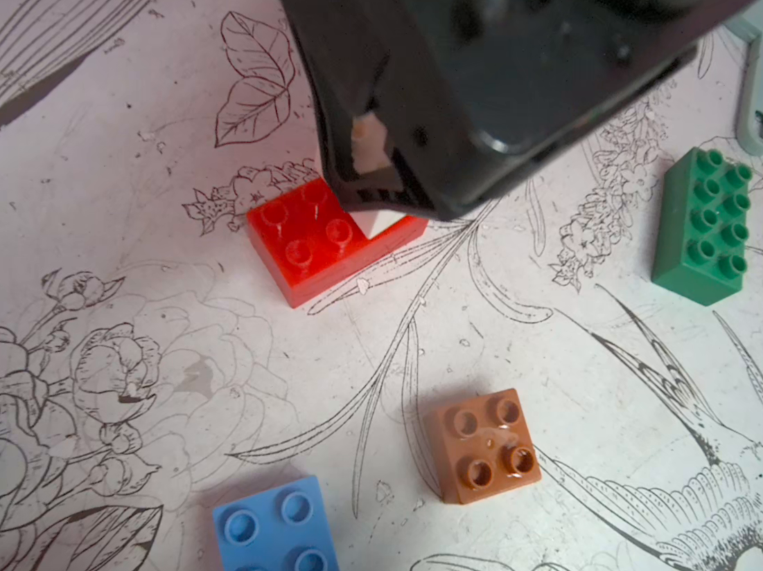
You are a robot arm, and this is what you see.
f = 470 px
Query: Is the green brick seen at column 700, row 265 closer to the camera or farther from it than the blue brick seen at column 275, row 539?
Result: Farther
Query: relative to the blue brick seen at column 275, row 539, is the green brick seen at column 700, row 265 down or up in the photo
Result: Up
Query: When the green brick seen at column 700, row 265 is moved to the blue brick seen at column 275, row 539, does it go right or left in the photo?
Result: Left
